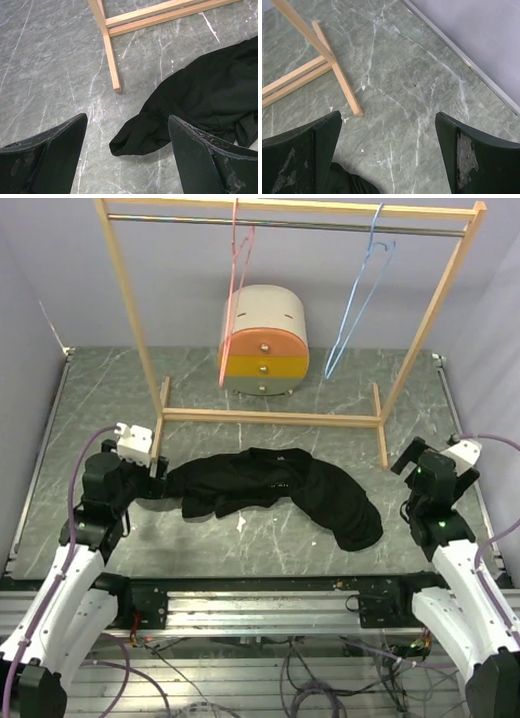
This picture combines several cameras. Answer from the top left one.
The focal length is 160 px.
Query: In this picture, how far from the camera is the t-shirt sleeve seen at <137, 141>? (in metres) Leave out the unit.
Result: 0.231
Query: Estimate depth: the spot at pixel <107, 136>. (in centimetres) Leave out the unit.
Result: 28.6
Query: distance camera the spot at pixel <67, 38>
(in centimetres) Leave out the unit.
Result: 37.0
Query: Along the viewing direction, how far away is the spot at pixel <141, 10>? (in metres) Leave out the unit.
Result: 0.309
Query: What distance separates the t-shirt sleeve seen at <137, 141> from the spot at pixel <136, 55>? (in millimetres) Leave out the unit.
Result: 179
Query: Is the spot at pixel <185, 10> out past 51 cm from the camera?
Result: No.
